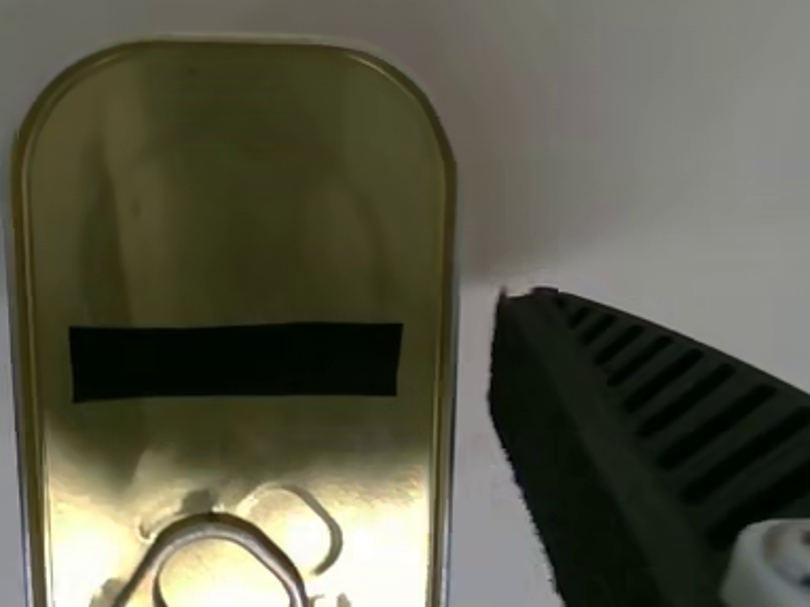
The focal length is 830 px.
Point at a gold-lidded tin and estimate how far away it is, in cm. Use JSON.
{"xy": [235, 218], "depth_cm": 10.5}
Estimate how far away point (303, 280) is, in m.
0.107
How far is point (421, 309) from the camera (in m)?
0.108
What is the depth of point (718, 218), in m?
0.153
